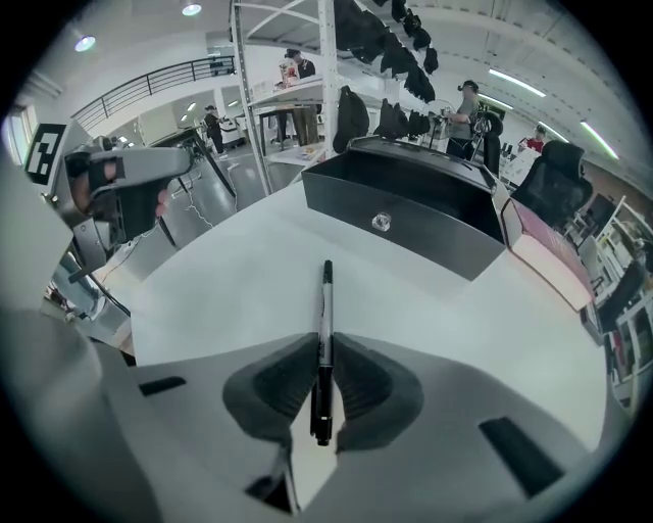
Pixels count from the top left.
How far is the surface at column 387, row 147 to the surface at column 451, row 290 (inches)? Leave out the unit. 10.2
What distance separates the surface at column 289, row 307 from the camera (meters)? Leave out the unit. 0.129
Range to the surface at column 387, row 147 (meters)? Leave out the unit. 0.235
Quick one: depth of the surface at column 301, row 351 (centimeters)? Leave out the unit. 9.1
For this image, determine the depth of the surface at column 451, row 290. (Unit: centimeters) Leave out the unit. 12.6
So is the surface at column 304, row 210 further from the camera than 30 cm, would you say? nope
